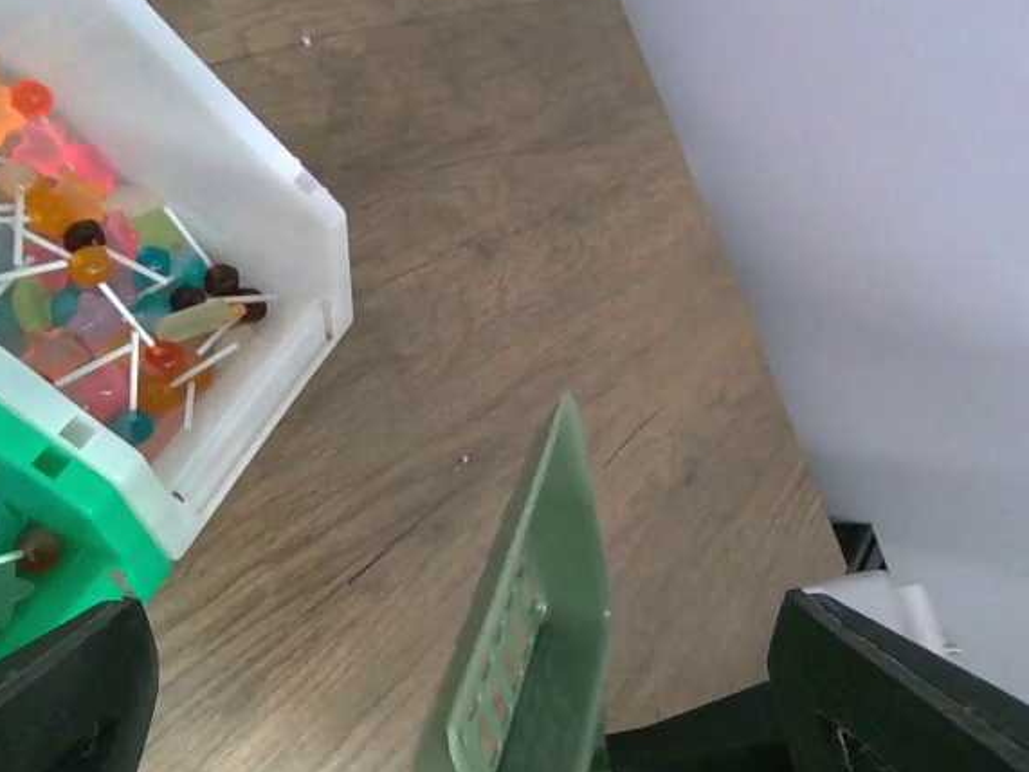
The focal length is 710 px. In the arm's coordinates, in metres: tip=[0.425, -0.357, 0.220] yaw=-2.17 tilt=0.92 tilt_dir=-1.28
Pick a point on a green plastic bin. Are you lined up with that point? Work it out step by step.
Green plastic bin: pixel (530, 749)
Where the gripper would land if lowered vertically: (99, 586)
Offset right in the picture ≈ 0.088 m
Offset up in the picture ≈ -0.044 m
Picture right, in the arm's axes = (cos(yaw), sin(yaw)) = (cos(-2.17), sin(-2.17)) = (-0.564, -0.826)
Picture up, in the arm's axes = (-sin(yaw), cos(yaw)) = (0.826, -0.564)
Move = offset right · picture right + offset up · picture up = 0.088 · (-0.564, -0.826) + (-0.044) · (0.826, -0.564) = (-0.086, -0.048) m
New position = tip + move = (0.425, -0.357) + (-0.086, -0.048) = (0.339, -0.405) m
Distance to move = √((-0.086)² + (-0.048)²) = 0.098 m
Lined up (within 0.02 m)? 0.098 ≥ 0.02, so no
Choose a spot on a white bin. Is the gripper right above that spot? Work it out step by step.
White bin: pixel (62, 18)
Where the gripper would land if lowered vertically: (99, 586)
Offset right in the picture ≈ -0.041 m
Offset up in the picture ≈ 0.178 m
Picture right, in the arm's axes = (cos(yaw), sin(yaw)) = (cos(-2.17), sin(-2.17)) = (-0.564, -0.826)
Picture up, in the arm's axes = (-sin(yaw), cos(yaw)) = (0.826, -0.564)
Move = offset right · picture right + offset up · picture up = -0.041 · (-0.564, -0.826) + 0.178 · (0.826, -0.564) = (0.170, -0.067) m
New position = tip + move = (0.425, -0.357) + (0.170, -0.067) = (0.595, -0.424) m
Distance to move = √(0.170² + (-0.067)²) = 0.183 m
Lined up (within 0.02 m)? 0.183 ≥ 0.02, so no
